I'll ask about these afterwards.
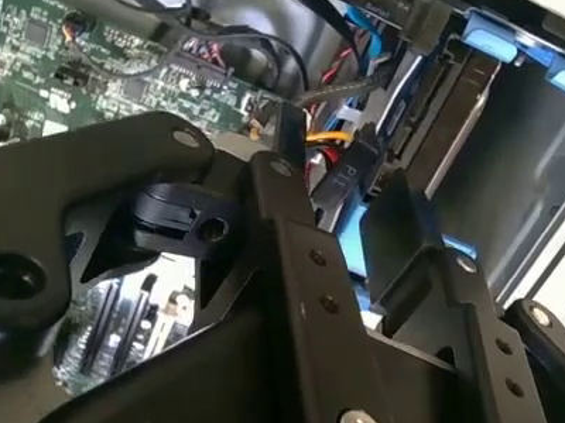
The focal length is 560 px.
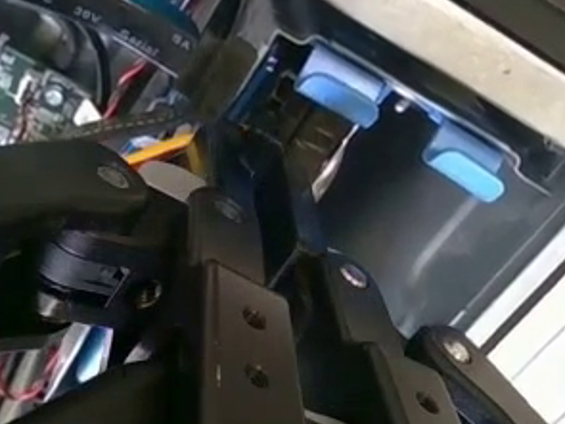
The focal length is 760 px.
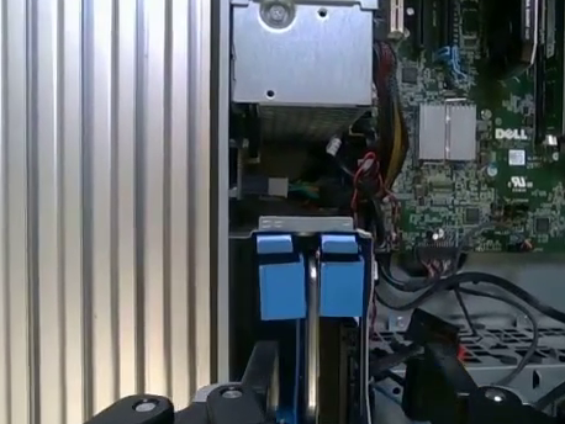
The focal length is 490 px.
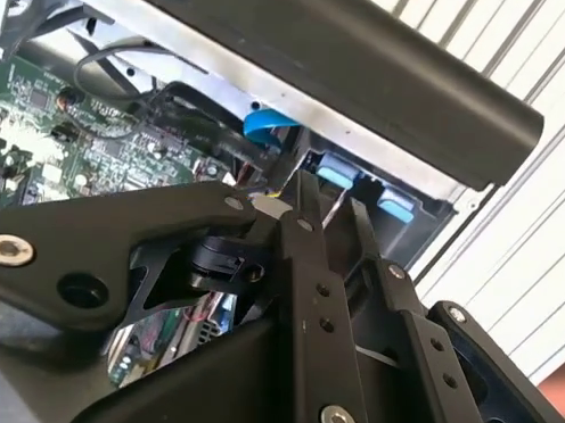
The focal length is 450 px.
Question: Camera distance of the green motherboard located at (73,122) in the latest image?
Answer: 33.8 cm from the camera.

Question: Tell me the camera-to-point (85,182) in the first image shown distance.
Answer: Point (85,182) in the first image shown sits about 8.8 cm away.

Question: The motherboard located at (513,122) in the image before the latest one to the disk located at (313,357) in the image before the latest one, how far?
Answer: Just about 25.1 cm.

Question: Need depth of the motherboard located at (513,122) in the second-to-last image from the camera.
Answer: Roughly 36.6 cm.

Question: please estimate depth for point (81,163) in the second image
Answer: 10.7 cm.

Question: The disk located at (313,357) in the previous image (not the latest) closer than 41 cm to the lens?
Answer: Yes.

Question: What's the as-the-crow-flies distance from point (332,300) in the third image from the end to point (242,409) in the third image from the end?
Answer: Best guess: 4.1 cm.

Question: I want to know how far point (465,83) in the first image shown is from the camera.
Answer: Somewhere near 17.7 cm.

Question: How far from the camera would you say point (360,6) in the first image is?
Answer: The camera is 14.5 cm from point (360,6) in the first image.

